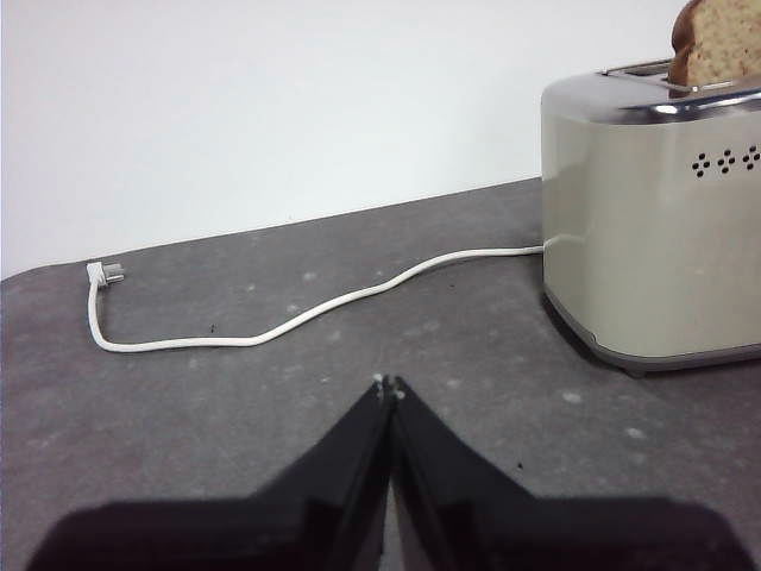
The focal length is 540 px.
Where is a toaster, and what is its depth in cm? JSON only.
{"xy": [654, 214], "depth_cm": 30.3}
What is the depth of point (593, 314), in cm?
35.9
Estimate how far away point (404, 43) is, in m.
0.696
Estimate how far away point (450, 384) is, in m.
0.386
